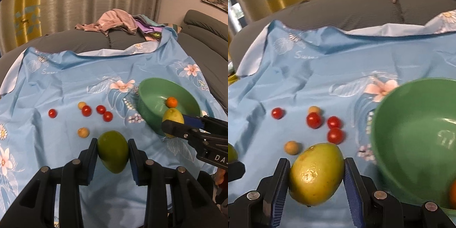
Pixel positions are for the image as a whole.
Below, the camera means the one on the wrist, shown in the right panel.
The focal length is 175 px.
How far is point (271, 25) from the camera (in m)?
0.60
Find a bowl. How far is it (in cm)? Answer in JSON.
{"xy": [400, 107], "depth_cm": 24.2}
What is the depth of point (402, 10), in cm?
47.5
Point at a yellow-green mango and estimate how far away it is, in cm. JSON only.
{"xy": [316, 174], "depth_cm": 10.0}
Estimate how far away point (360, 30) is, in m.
0.53
